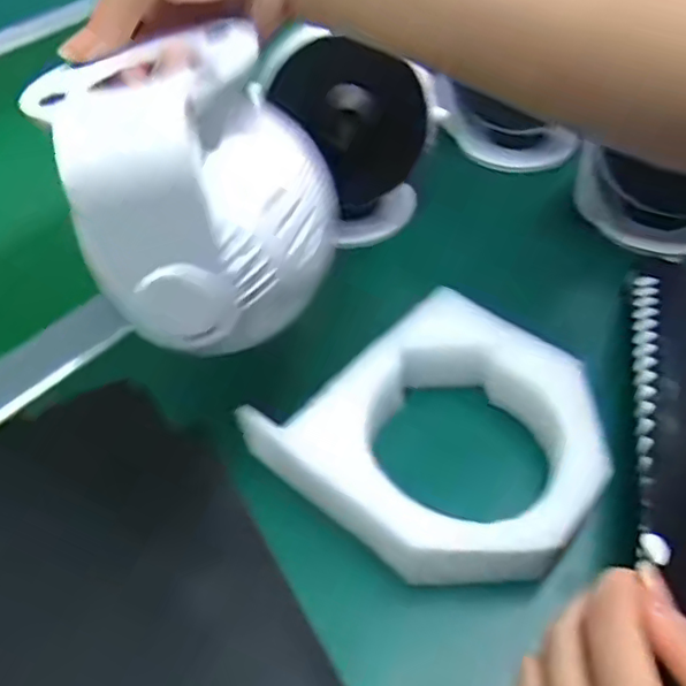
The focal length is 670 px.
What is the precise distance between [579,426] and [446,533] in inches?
2.90

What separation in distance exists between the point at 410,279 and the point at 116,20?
0.28 m

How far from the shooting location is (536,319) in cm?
46.7

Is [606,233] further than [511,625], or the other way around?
[606,233]

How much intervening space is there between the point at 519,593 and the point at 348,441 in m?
0.09

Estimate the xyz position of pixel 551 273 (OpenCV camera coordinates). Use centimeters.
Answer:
(13.8, -4.6, 44.2)

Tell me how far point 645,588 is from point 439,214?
27.8 centimetres

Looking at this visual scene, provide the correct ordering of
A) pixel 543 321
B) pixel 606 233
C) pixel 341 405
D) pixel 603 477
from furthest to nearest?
1. pixel 543 321
2. pixel 606 233
3. pixel 341 405
4. pixel 603 477

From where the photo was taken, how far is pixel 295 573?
0.960 feet

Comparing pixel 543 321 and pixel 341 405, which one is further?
pixel 543 321

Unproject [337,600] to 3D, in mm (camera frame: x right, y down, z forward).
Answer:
(-2, 107, 285)

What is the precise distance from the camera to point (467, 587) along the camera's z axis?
0.941 feet

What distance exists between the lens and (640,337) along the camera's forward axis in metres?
0.32

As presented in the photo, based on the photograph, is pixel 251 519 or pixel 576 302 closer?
pixel 251 519

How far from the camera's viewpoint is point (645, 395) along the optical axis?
0.941ft

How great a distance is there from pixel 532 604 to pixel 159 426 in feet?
0.66

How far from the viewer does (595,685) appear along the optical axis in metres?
0.19

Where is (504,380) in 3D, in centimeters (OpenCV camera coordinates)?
(7.8, 1.8, 32.4)

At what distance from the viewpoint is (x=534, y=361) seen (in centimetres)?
31.6

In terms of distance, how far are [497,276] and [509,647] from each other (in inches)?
9.86

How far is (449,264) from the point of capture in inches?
18.16

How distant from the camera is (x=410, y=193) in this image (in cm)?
44.4

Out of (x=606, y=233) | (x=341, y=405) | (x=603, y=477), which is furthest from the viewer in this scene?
(x=606, y=233)
